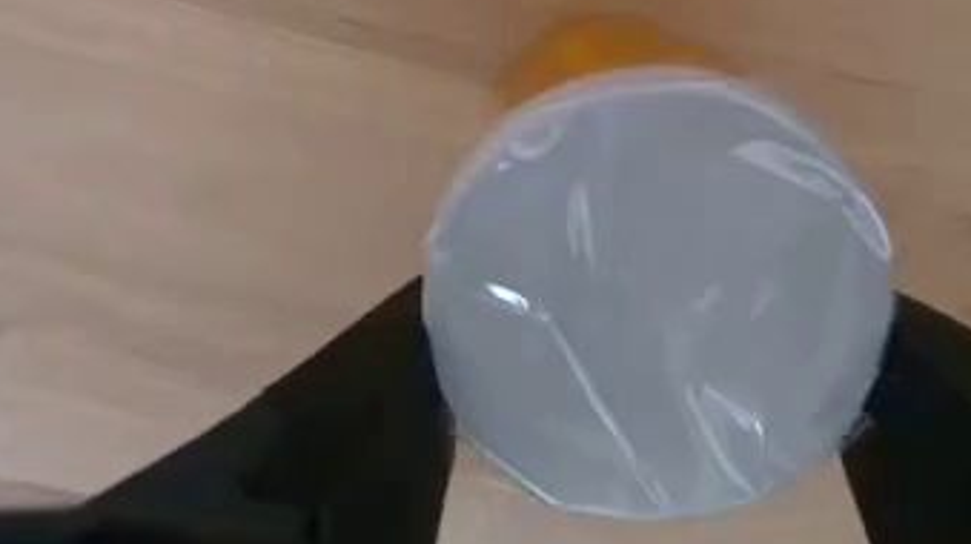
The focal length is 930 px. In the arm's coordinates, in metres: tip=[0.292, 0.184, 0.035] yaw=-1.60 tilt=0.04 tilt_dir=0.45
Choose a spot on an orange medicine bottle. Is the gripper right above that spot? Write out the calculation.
Orange medicine bottle: pixel (663, 290)
Going straight down, the gripper lands at: (647, 303)
Offset right in the picture ≈ 0.000 m
Offset up in the picture ≈ 0.012 m
Picture right, in the arm's axes = (cos(yaw), sin(yaw)) = (cos(-1.60), sin(-1.60)) = (-0.029, -1.000)
Picture up, in the arm's axes = (-sin(yaw), cos(yaw)) = (1.000, -0.029)
Move = offset right × picture right + offset up × picture up = 0.000 × (-0.029, -1.000) + 0.012 × (1.000, -0.029) = (0.012, 0.000) m
New position = tip + move = (0.292, 0.184) + (0.012, 0.000) = (0.304, 0.184) m
Length of the move = √(0.012² + 0.000²) = 0.012 m
Lined up (within 0.02 m)? 0.012 < 0.02, so yes
